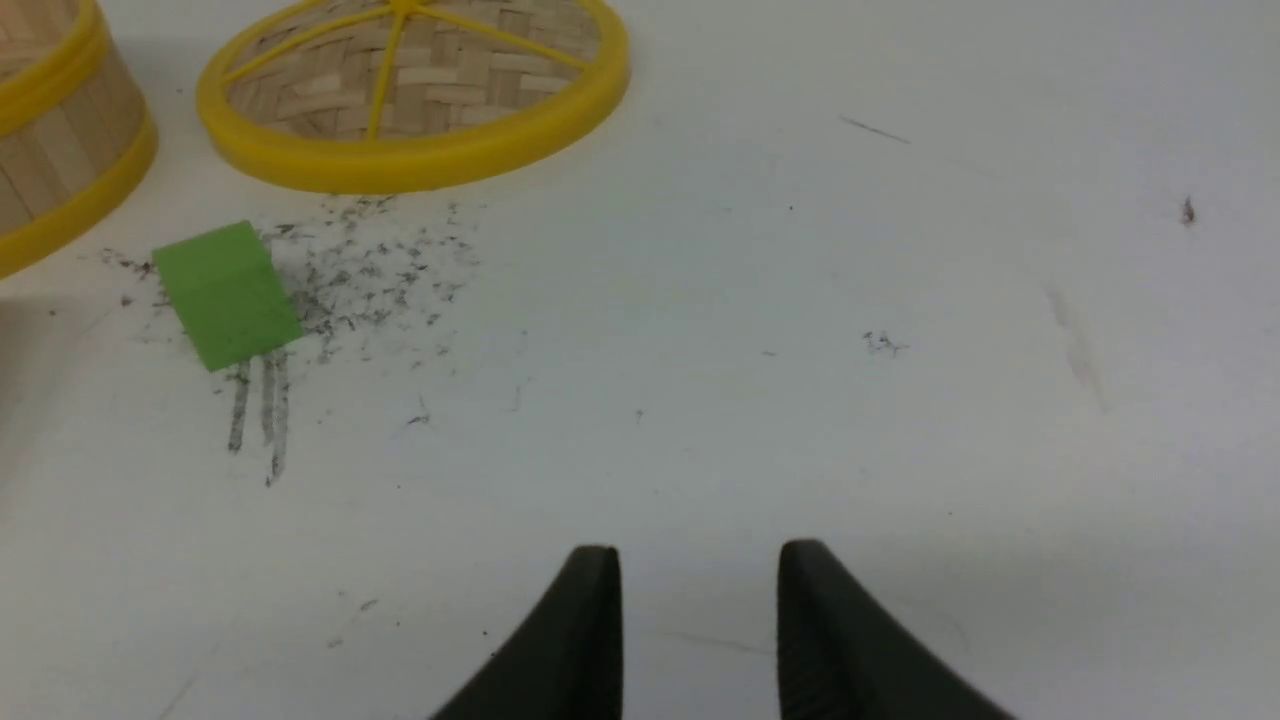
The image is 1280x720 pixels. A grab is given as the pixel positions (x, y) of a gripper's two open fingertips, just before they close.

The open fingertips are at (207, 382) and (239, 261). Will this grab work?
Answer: Yes

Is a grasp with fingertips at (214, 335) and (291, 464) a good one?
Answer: No

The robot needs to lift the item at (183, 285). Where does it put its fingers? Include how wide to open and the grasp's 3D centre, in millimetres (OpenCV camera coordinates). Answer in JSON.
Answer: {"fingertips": [[157, 344], [314, 286]], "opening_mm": 56, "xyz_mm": [-154, -23, 333]}

